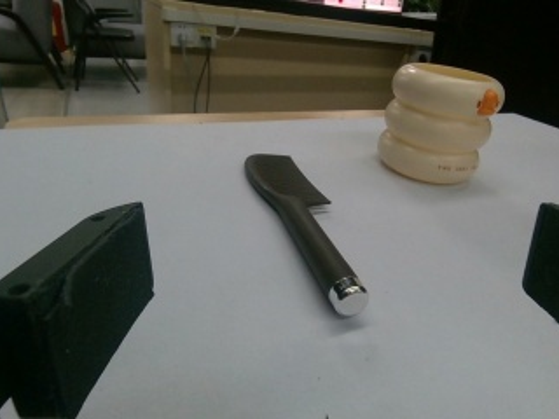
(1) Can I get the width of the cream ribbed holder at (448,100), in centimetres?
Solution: 9.6 centimetres
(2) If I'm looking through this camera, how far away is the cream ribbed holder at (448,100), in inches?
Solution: 12.8 inches
